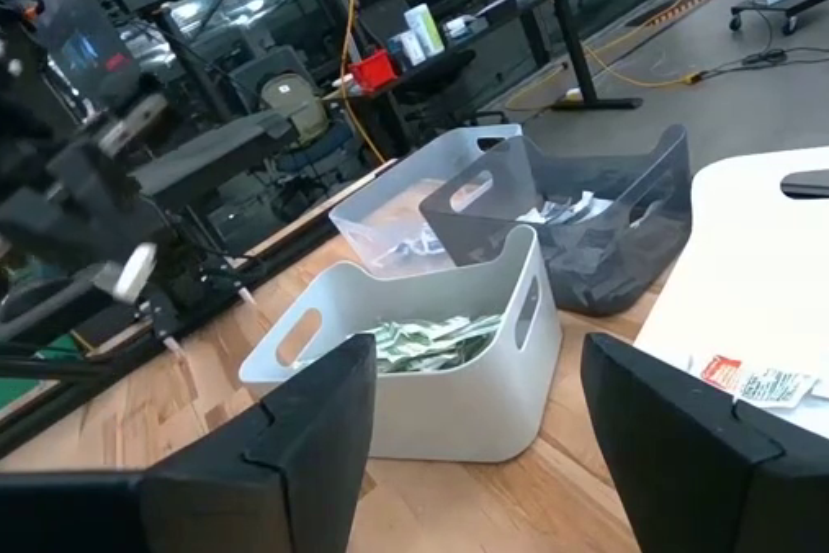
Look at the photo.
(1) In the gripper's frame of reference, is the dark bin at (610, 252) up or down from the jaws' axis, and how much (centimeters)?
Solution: 6.9 down
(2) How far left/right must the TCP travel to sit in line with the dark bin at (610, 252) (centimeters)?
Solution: 11.2 to the right
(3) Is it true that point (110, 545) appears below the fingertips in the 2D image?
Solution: yes
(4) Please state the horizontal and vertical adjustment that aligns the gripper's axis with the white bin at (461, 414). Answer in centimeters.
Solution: 0.3 to the right; 12.4 down
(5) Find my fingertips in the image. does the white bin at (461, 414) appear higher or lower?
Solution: lower
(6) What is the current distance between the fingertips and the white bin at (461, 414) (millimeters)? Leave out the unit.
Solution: 192
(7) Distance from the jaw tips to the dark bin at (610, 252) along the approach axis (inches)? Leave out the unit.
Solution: 10.1
